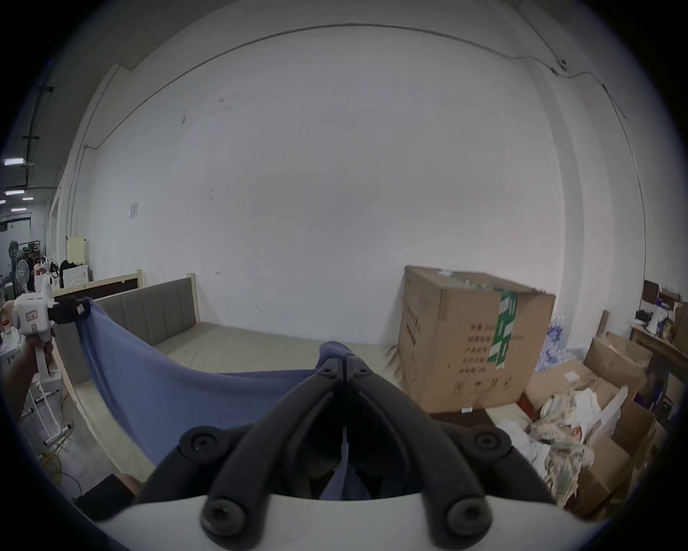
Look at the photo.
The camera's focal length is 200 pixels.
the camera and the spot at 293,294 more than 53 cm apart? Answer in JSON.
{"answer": true}
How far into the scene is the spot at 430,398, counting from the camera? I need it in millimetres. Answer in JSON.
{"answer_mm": 612}
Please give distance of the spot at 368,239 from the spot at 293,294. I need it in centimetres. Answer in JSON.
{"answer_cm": 56.4}
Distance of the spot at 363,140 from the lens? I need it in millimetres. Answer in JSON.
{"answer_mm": 1067}
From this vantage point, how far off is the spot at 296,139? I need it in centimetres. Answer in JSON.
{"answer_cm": 110.5}
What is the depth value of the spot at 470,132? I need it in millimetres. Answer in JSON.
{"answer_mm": 964}
